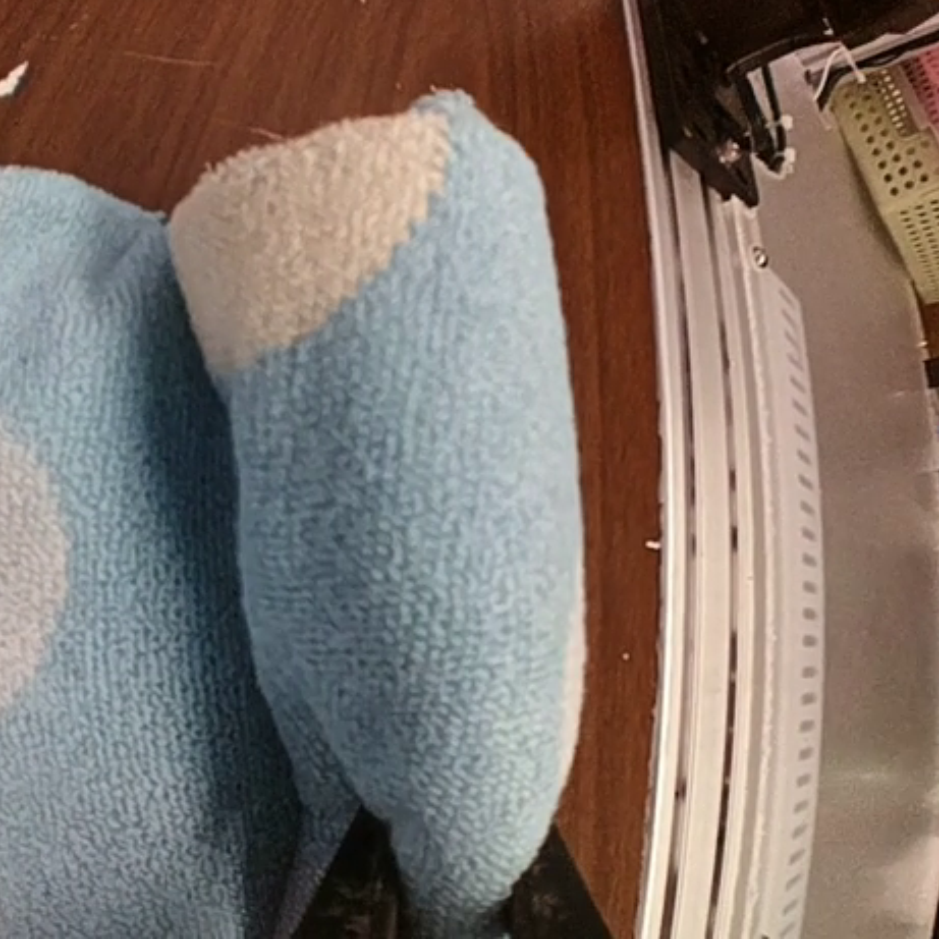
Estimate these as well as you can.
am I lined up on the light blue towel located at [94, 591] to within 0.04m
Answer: nope
